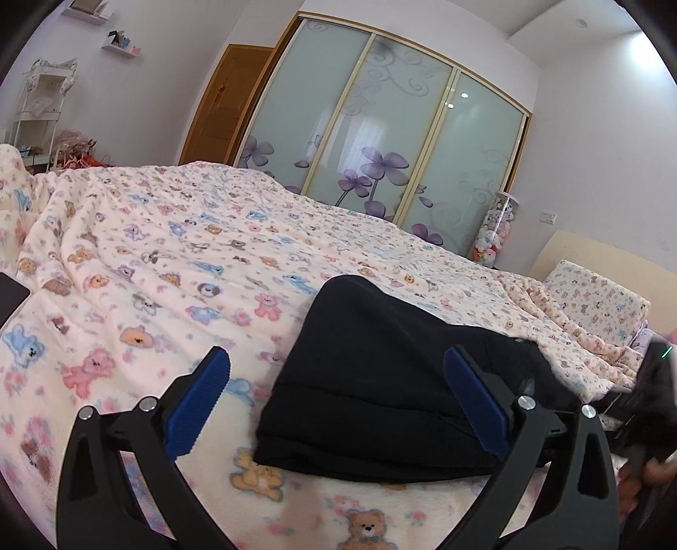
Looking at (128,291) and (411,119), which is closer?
(128,291)

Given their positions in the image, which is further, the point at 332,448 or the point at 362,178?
the point at 362,178

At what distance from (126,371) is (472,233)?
2550 mm

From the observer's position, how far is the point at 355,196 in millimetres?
2174

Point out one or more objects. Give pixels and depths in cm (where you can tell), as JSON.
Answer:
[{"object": "pillow", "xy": [593, 300]}, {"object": "blanket", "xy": [148, 253], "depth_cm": 27.5}, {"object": "folded black pants", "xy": [381, 380]}]

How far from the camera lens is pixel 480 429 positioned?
0.070 m

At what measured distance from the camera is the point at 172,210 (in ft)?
1.384

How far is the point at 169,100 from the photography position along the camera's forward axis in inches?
73.83

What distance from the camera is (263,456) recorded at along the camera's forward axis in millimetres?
111

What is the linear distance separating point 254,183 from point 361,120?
1.509 meters

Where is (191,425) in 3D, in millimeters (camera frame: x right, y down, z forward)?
(-48, 49, 65)

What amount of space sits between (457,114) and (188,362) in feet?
8.480

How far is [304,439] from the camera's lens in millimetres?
121

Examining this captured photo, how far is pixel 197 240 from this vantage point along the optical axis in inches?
14.58

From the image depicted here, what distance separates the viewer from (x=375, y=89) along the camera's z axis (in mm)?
1841

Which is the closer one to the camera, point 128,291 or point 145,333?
point 145,333

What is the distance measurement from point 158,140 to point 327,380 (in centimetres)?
318.6

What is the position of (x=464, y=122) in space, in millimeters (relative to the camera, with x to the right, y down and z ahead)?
(1159, -1411, 1875)
